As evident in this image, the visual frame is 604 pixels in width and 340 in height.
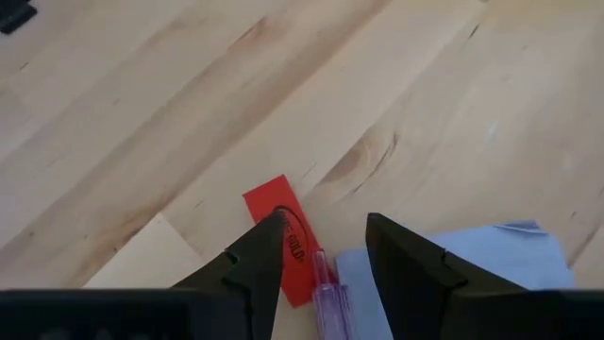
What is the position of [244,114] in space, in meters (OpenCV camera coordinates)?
(-0.028, -0.029, 0.154)

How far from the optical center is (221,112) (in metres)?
0.16

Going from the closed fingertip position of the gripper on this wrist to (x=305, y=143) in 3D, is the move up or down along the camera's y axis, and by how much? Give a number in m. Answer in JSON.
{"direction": "up", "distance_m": 0.032}

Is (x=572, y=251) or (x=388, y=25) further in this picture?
(x=388, y=25)

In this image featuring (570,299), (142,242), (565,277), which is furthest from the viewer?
(142,242)

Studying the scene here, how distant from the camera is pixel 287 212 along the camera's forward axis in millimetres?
132

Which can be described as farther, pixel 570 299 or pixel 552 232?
pixel 552 232

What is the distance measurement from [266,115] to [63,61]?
133 millimetres

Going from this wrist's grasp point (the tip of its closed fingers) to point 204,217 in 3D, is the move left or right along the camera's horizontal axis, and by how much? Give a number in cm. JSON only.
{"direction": "left", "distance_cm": 5.4}

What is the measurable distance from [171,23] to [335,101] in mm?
114

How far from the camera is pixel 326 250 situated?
12.7 centimetres

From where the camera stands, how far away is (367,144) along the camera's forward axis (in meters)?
0.14

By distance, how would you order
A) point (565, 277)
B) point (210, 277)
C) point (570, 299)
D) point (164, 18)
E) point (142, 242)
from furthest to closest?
point (164, 18), point (142, 242), point (565, 277), point (210, 277), point (570, 299)

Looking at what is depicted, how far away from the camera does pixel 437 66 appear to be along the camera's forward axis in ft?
0.50

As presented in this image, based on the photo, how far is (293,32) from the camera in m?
0.17

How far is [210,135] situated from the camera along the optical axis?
0.499ft

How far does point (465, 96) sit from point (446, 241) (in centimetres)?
7.1

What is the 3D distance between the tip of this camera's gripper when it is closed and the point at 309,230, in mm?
21

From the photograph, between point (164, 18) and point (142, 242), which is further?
point (164, 18)

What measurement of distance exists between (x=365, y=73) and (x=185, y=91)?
0.10m

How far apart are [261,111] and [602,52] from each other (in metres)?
0.17

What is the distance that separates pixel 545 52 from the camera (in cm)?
14.9

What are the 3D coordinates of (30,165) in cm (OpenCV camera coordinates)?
(-13.9, -0.3, 15.6)

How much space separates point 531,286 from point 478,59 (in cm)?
10.6

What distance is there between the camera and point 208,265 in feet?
0.22

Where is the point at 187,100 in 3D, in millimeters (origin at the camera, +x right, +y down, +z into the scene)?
(-60, -38, 161)

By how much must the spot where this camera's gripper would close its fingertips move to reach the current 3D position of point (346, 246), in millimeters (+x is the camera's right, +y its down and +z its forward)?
(9, 13, 18)
